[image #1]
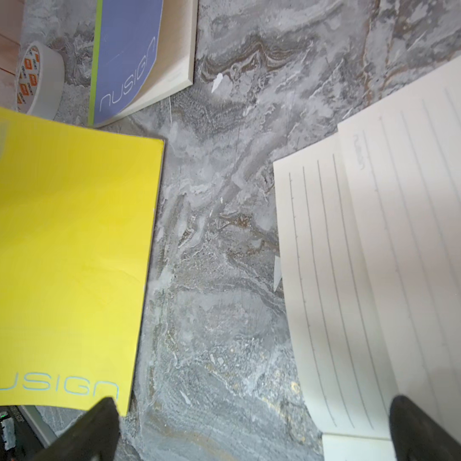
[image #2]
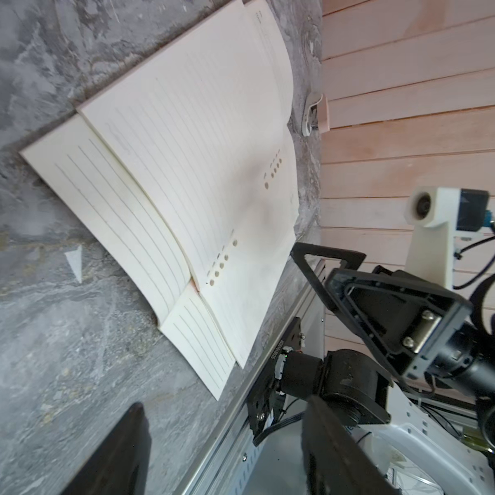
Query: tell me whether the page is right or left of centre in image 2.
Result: Left.
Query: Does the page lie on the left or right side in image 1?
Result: Right.
